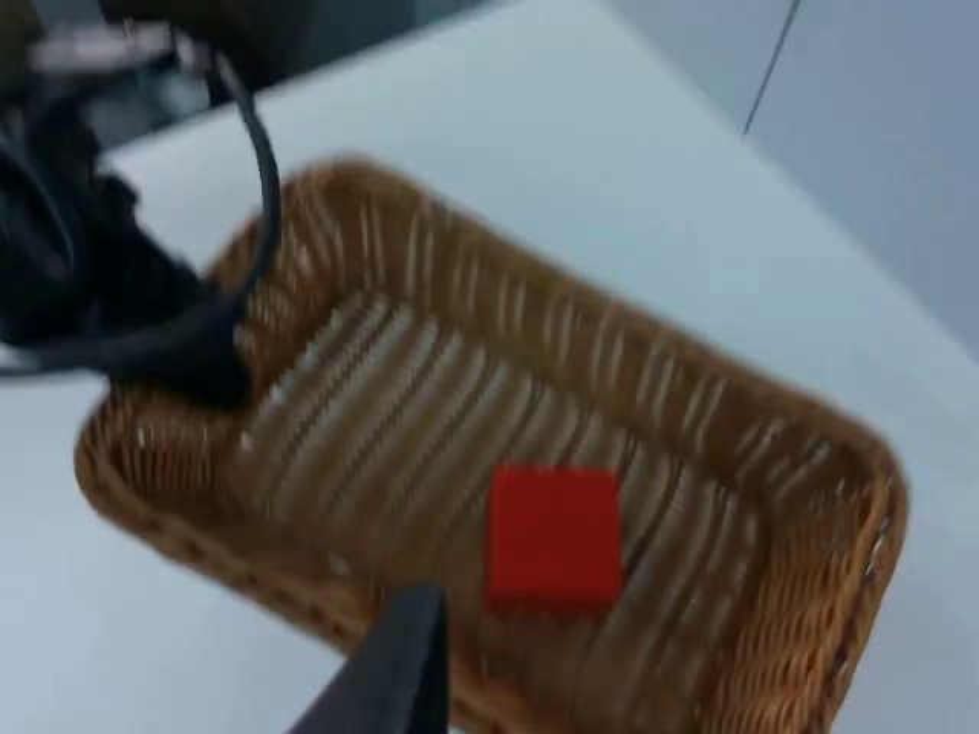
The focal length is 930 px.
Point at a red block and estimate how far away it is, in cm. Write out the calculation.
Pixel: (552, 519)
Endpoints: (553, 470), (553, 612)
Span in the image = 612 - 470 = 142 px
Actual span ≈ 7.4 cm
Depth = focal length × actual span / span in the image = 930 × 7.4 / 142 = 48.5 cm
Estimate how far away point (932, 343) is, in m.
0.606
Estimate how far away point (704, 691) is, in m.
0.485
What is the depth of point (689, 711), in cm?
48.0
